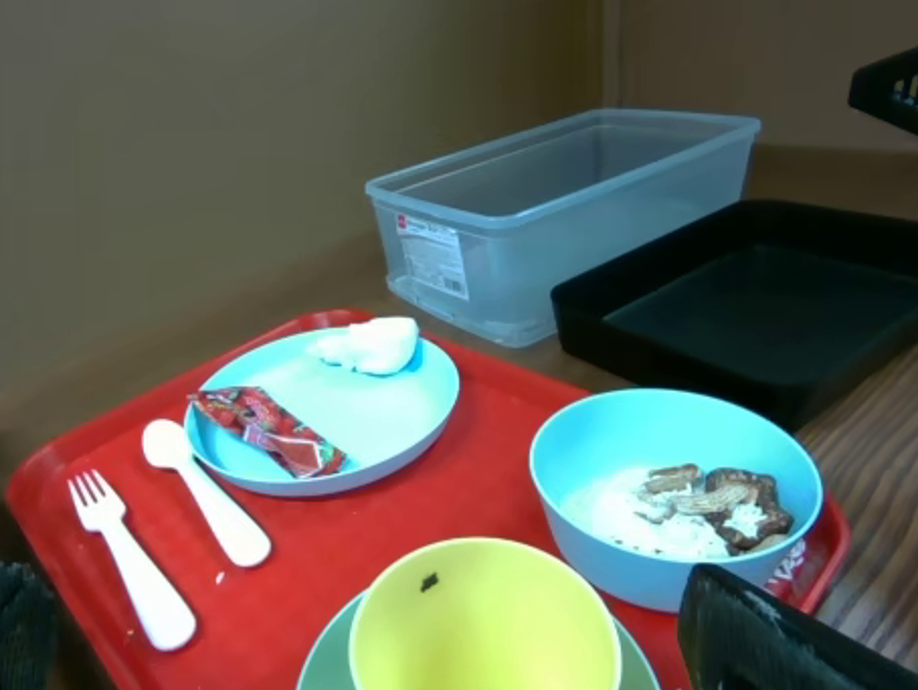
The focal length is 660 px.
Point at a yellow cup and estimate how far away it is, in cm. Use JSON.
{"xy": [484, 650], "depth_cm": 22.8}
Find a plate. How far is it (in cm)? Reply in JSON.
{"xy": [373, 413], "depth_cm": 44.2}
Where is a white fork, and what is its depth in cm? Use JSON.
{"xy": [166, 616], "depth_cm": 31.5}
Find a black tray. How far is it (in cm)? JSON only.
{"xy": [755, 310], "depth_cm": 48.5}
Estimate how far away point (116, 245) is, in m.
0.60
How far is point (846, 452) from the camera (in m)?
0.35
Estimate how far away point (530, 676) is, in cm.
22.8
